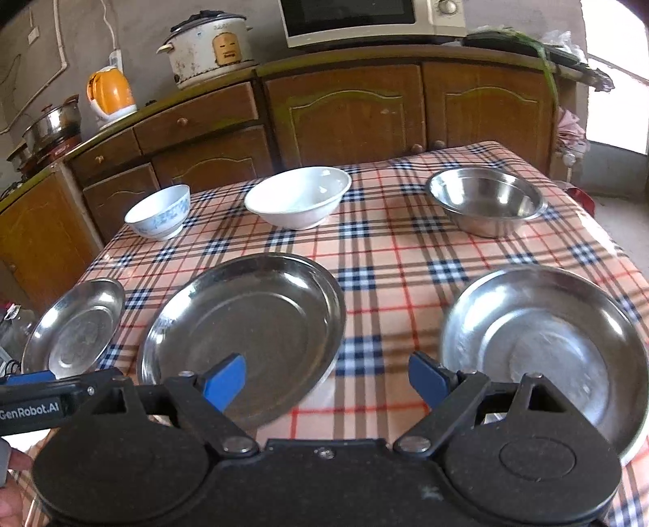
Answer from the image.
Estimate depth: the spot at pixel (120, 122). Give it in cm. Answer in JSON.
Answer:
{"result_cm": 64.8}
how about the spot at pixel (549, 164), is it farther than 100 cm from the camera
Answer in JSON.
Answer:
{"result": false}
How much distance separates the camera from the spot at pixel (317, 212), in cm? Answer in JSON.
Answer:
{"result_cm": 37.2}
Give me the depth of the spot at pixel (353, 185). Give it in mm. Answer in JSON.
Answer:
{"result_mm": 499}
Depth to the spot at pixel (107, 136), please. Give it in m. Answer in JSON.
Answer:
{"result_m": 0.669}
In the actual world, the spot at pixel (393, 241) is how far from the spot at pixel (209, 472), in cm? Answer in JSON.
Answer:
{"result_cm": 35.4}
